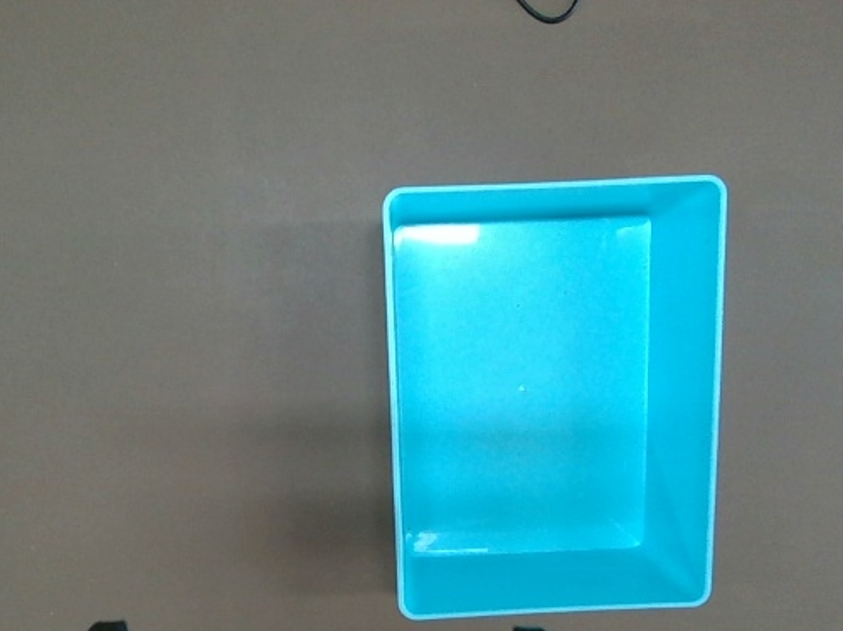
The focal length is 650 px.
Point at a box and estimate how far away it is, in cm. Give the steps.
Pixel: (685, 387)
Edges: (553, 184), (569, 611)
Span in the image = √((569 − 553)² + (611 − 184)²) = 427 px
True span ≈ 31.8 cm
Distance = focal length × true span ÷ span in the image = 650 × 31.8 ÷ 427 = 48.4 cm
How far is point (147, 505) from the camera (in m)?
0.587
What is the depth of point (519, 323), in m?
0.561
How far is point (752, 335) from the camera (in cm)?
56.4
